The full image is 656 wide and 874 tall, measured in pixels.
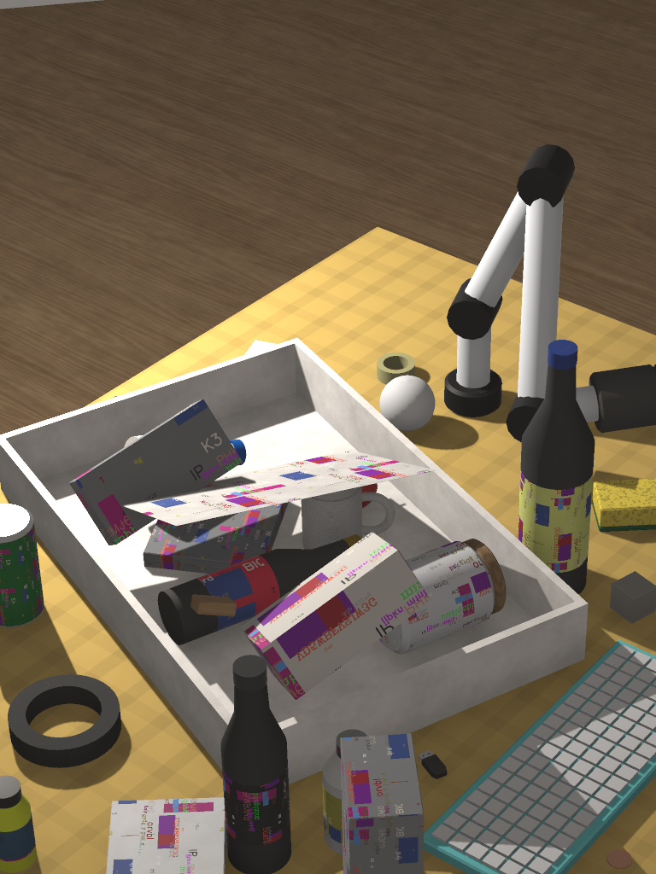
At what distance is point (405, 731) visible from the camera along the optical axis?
2138mm

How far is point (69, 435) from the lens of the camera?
2497 mm

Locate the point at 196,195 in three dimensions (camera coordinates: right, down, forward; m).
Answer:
(-0.281, -0.517, 4.588)

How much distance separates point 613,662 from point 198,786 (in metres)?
0.447

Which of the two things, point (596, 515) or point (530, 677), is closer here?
point (530, 677)

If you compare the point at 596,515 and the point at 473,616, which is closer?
the point at 473,616

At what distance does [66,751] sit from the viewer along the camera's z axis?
82.70 inches

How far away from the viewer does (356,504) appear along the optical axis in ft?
7.691

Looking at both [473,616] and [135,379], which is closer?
[473,616]

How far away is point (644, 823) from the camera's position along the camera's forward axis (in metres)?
2.035

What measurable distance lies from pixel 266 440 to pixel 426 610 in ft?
1.459

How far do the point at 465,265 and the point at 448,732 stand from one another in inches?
36.31

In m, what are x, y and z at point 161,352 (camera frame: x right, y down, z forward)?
(-0.316, -0.162, 4.081)

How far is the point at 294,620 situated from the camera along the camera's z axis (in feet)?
6.839

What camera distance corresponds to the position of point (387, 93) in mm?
4977

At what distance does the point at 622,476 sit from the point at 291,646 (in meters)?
0.583

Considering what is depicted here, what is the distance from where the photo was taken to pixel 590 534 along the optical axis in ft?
7.886
